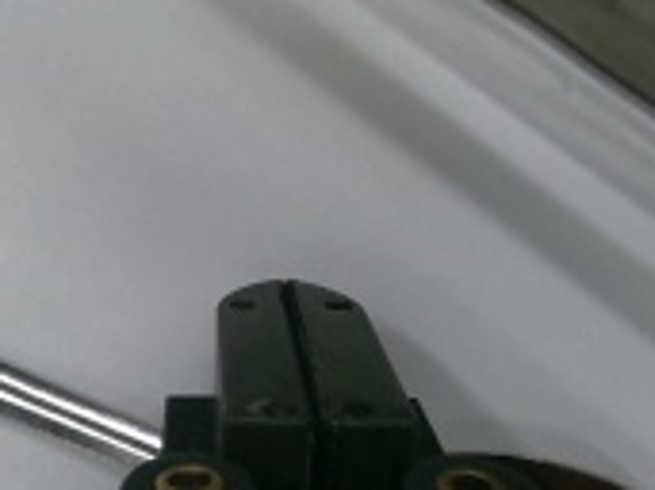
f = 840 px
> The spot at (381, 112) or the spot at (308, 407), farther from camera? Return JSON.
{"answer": "spot at (381, 112)"}
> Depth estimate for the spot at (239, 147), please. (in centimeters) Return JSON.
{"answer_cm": 12.2}
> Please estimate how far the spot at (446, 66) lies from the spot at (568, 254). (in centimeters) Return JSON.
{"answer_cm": 3.4}
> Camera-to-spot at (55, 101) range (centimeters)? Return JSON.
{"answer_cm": 12.0}
